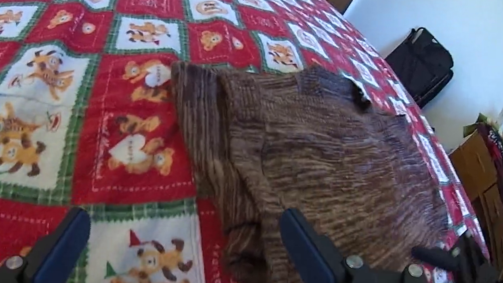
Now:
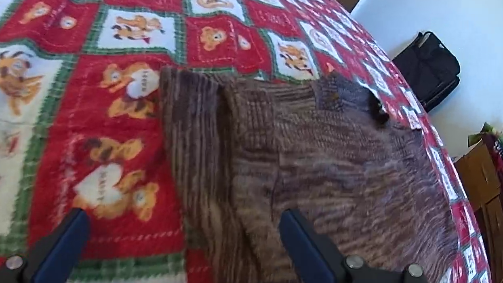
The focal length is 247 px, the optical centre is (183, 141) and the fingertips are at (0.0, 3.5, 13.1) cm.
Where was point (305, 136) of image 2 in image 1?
[287, 113]
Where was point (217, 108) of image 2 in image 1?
[217, 92]
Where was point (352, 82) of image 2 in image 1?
[335, 74]
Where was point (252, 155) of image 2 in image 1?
[245, 124]
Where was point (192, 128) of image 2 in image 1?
[198, 106]
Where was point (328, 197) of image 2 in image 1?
[308, 159]
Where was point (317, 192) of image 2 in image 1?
[298, 154]
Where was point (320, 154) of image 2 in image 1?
[300, 126]
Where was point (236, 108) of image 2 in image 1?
[231, 91]
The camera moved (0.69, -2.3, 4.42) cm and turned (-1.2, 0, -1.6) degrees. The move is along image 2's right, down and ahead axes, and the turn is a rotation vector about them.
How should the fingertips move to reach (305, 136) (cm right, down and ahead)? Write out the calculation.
Match in image 1: (287, 113)
Lens distortion: too large to triangulate
Estimated depth ≈ 16.7 cm
Right of the camera ≈ 9.0 cm
Down from the camera ≈ -0.3 cm
Offset = (right, down, depth) - fingertips = (9.0, -0.3, 16.7) - (0.0, 3.5, 13.1) = (9.0, -3.8, 3.6) cm
Would closing now pinch that exact spot? no
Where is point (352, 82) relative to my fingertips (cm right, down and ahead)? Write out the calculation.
Match in image 1: (335, 74)
Lens distortion: too large to triangulate
Estimated depth ≈ 24.5 cm
Right of the camera ≈ 20.6 cm
Down from the camera ≈ -7.2 cm
Offset = (right, down, depth) - fingertips = (20.6, -7.2, 24.5) - (0.0, 3.5, 13.1) = (20.6, -10.7, 11.4) cm
Would closing now pinch that exact spot? no
